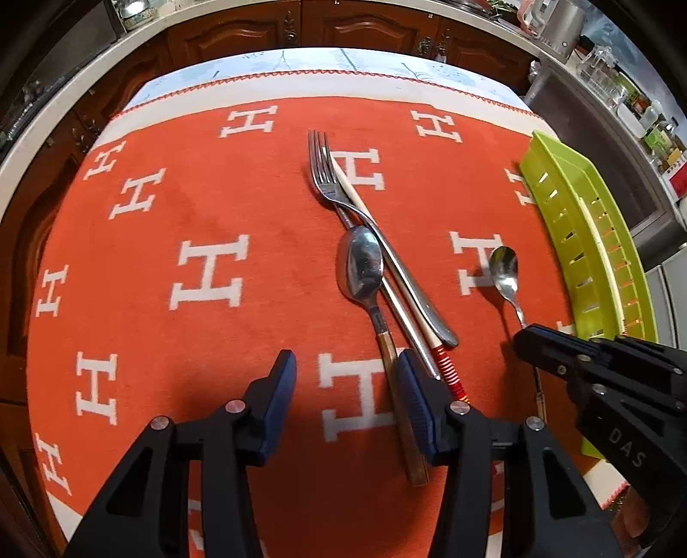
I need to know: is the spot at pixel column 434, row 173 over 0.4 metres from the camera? nope
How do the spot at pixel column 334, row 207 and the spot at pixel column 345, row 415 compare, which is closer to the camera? Of the two, the spot at pixel column 334, row 207 and the spot at pixel column 345, row 415, the one nearest the camera is the spot at pixel column 345, row 415.
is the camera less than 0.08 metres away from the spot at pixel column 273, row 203 nope
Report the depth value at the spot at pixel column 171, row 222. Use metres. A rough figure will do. The spot at pixel column 171, row 222 is at a depth of 0.15 metres.
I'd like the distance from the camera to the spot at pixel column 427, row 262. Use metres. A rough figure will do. In camera coordinates, the spot at pixel column 427, row 262 has a depth of 0.15 metres.
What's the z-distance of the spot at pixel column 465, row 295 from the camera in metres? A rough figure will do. Measured from the camera, the spot at pixel column 465, row 295 is 0.15 metres away.
